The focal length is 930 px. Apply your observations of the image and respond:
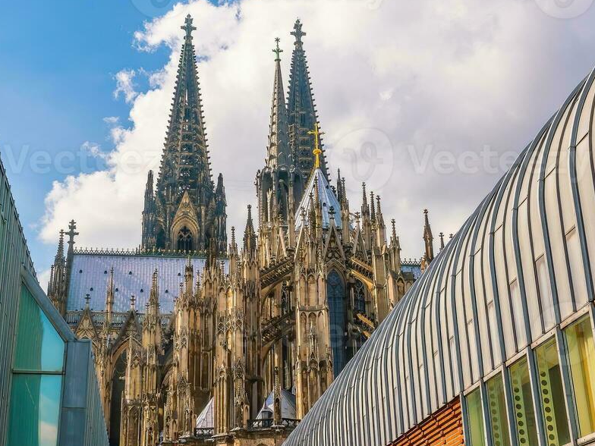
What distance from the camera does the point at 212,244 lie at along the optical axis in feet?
212

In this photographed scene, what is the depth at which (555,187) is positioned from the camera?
13.4 m

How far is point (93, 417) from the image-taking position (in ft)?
108

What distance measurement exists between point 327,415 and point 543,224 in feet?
53.3

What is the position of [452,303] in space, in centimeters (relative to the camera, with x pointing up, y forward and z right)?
(-147, 1760, 285)

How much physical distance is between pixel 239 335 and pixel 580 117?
40.3 meters

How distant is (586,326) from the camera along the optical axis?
12632 mm

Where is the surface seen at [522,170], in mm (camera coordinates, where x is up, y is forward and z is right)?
(853, 15216, 3581)

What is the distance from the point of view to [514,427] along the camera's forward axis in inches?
589

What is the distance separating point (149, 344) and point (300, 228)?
498 inches

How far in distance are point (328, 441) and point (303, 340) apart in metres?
20.6

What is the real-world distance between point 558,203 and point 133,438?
49.5 meters

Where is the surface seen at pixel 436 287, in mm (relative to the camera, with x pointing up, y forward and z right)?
(-1271, 18920, 2757)

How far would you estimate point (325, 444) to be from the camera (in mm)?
28183

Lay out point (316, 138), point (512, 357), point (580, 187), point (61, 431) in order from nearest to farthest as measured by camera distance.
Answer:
point (580, 187)
point (512, 357)
point (61, 431)
point (316, 138)

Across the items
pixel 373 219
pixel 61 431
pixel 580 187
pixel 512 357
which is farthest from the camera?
pixel 373 219

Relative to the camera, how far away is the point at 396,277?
53.2 metres

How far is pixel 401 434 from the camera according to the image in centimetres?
2031

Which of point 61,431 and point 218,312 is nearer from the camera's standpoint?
point 61,431

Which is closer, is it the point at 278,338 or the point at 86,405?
the point at 86,405

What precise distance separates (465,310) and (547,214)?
3801mm

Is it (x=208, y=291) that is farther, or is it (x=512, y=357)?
(x=208, y=291)

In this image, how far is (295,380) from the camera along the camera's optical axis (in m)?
48.1
